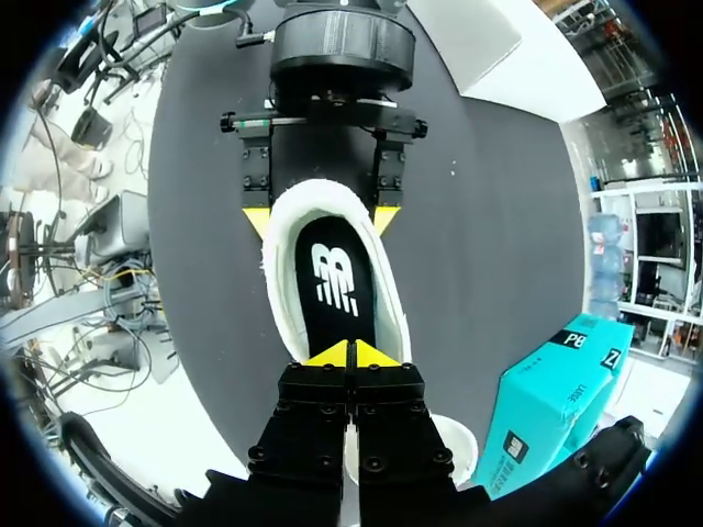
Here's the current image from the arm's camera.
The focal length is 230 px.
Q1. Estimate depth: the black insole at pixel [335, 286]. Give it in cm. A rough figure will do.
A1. 18 centimeters

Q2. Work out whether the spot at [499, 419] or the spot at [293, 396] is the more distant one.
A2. the spot at [499, 419]

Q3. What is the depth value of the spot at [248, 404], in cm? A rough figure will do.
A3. 21 centimeters

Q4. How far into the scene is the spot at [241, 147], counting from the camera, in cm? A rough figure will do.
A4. 20 centimeters

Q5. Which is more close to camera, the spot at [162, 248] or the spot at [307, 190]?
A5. the spot at [307, 190]

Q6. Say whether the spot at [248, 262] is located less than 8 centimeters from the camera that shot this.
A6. no

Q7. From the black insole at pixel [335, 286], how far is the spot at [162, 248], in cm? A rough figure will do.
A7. 19 centimeters

